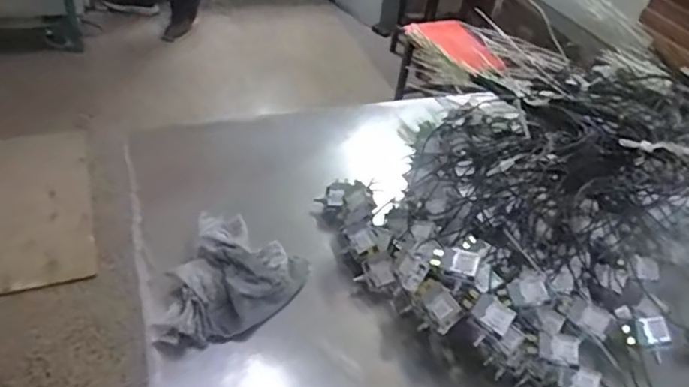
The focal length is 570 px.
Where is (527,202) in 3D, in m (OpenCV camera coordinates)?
(0.275, 0.014, 0.864)

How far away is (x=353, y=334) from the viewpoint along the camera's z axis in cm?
76.0

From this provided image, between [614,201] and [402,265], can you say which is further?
[614,201]

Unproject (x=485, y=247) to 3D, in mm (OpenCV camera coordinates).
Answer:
(189, 73, 774)

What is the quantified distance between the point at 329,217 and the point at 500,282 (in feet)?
0.91

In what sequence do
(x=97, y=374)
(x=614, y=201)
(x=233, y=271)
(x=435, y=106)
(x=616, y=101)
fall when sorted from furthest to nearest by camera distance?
(x=97, y=374) > (x=435, y=106) > (x=616, y=101) > (x=614, y=201) > (x=233, y=271)

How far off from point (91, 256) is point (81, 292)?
0.20 m

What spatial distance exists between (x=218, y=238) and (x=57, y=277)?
1191 mm

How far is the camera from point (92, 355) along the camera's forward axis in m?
1.46

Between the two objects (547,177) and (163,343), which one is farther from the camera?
(547,177)

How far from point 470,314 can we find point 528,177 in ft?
1.03

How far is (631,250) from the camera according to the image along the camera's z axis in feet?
2.69

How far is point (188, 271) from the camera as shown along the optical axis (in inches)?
28.72

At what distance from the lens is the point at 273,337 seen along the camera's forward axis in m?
0.69

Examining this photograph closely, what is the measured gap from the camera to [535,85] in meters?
1.09

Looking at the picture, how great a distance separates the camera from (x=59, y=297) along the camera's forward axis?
1570 millimetres

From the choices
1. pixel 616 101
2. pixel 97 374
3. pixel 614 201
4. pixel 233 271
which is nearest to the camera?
pixel 233 271

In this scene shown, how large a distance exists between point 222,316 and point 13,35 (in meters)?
2.23

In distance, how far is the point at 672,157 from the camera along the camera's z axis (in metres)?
0.81

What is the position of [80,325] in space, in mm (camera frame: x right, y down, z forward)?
(-693, 348, 1510)

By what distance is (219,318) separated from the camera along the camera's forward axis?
68.3 centimetres

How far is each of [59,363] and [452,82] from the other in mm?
1168

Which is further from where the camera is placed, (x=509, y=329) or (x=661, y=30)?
(x=661, y=30)
